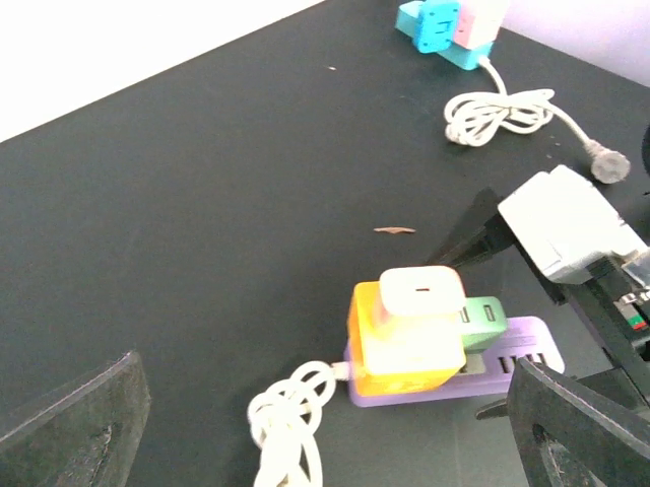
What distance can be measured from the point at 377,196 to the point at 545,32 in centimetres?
48.6

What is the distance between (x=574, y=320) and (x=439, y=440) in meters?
0.168

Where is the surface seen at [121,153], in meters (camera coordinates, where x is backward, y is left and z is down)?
(-0.442, 0.229, -0.104)

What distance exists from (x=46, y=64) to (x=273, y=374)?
1.407 ft

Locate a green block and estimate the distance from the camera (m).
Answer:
[486,324], 0.257 m

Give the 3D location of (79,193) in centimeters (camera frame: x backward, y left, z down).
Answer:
(-40.4, 25.2, -5.4)

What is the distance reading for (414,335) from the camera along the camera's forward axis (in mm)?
224

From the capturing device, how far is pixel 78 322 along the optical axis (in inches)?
12.73

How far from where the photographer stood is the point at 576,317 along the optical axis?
1.147ft

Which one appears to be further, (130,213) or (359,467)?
(130,213)

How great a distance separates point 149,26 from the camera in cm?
50.0

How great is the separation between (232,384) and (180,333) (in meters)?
0.062

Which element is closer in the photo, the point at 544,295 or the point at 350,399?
the point at 350,399

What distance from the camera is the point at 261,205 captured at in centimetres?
40.7

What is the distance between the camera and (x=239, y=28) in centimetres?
59.9

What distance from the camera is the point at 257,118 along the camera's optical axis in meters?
0.490

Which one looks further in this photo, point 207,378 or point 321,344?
point 321,344

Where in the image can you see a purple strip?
(513, 370)

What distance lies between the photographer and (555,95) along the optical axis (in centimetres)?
55.2
